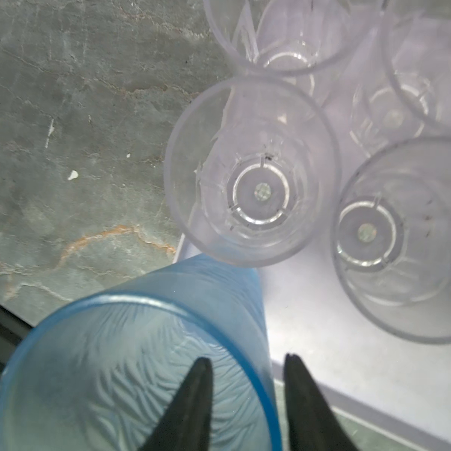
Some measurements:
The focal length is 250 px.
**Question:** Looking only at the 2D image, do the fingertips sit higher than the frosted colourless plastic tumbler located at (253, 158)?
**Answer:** No.

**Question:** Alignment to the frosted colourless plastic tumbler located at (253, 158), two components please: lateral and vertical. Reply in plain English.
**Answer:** Lining the jaws up with the frosted colourless plastic tumbler located at (253, 158) requires a translation of 0.8cm right and 3.8cm up.

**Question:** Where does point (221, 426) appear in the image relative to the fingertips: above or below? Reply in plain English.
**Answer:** In the image, point (221, 426) is below the fingertips.

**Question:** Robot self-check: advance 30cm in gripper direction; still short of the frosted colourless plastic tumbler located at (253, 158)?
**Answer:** No

